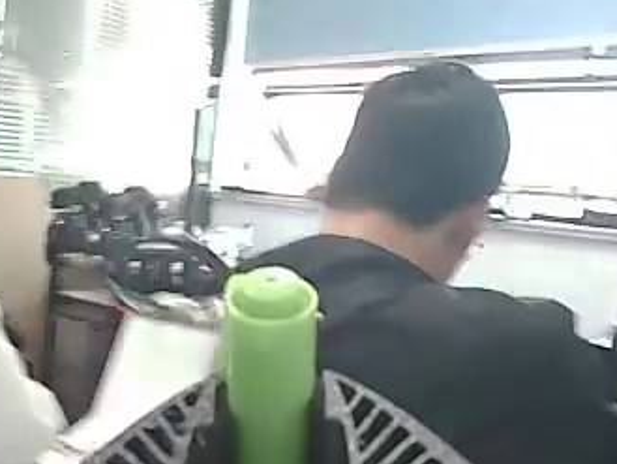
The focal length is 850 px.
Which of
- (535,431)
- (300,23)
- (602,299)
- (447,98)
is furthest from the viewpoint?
(300,23)

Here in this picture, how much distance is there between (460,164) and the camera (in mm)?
803

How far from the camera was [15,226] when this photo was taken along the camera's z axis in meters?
2.46

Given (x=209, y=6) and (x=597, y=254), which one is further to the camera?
(x=209, y=6)

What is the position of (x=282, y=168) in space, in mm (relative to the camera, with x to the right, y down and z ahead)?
(-108, -262, 3499)

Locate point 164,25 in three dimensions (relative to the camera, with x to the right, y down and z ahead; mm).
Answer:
(-603, -861, 3586)

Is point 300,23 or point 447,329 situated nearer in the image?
point 447,329

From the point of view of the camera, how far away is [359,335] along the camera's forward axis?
64.8cm

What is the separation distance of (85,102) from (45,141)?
228mm

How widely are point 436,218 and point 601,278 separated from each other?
78.07 inches

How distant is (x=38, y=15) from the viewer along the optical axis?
324.9 cm

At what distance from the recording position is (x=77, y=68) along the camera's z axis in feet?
11.04

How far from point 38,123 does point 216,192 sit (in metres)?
0.81

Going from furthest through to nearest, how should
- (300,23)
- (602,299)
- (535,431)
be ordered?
(300,23)
(602,299)
(535,431)

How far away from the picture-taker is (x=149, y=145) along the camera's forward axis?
3.58 m

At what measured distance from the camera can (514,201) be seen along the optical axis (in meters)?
2.82

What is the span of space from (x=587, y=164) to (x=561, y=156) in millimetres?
92

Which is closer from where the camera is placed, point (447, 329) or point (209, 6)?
point (447, 329)

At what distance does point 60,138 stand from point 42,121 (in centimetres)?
9.7

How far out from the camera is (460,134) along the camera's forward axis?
0.80 meters

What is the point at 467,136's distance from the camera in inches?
31.58

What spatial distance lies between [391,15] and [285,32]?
53.9 cm

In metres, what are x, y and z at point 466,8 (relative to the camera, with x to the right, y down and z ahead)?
(0.542, -0.767, 2.932)
